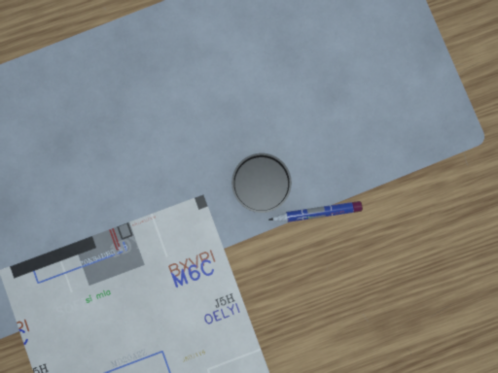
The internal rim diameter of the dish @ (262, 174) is 5.3 cm.
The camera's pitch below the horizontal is 85 deg.
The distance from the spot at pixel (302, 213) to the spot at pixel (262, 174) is 5.5 cm.
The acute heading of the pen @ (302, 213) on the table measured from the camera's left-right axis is 8 deg.
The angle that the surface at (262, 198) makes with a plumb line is 90 deg.
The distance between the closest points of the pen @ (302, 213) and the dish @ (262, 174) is 0.6 cm.
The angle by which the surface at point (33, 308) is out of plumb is 90 deg.
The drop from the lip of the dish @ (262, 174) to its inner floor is 1.1 cm.
